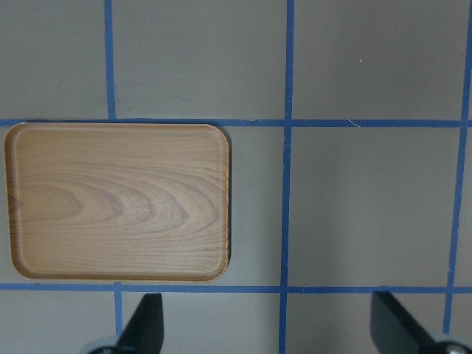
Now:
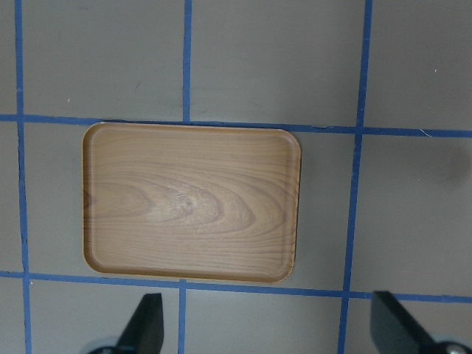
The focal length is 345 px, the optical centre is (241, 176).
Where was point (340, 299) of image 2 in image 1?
[278, 294]
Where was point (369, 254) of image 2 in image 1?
[305, 247]
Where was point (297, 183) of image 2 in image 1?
[227, 178]
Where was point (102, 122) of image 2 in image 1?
[23, 122]
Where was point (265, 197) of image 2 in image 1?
[196, 194]
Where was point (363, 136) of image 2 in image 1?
[293, 128]
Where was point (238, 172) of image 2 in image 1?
[168, 170]
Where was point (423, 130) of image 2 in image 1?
[352, 120]
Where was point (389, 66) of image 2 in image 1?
[314, 57]
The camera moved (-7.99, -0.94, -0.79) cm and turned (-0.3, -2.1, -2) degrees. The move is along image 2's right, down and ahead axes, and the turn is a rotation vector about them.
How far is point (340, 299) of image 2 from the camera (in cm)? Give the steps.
Same point in image 1: (278, 294)
Lens distortion: small
With the camera's turn undone = (278, 294) rotated by (0.3, 2.1, 2) degrees = (287, 294)
Parallax in x = 287 - 340 = -53 px
Pixels from centre = 287 - 241 = 46 px
Depth = (focal length * move right - pixels from centre * move ahead) / parallax = (345 * (-7.99) - 46 * (-0.79)) / (-53) = (-2756.55 - (-36.34)) / (-53) = -2720.21 / (-53) = 51.3 cm
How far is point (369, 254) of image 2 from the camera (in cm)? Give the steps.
Same point in image 1: (305, 247)
Lens distortion: small
With the camera's turn undone = (305, 247) rotated by (0.3, 2.1, 2) degrees = (316, 248)
Parallax in x = 316 - 369 = -53 px
Pixels from centre = 316 - 241 = 75 px
Depth = (focal length * move right - pixels from centre * move ahead) / parallax = (345 * (-7.99) - 75 * (-0.79)) / (-53) = (-2756.55 - (-59.25)) / (-53) = -2697.3 / (-53) = 50.9 cm
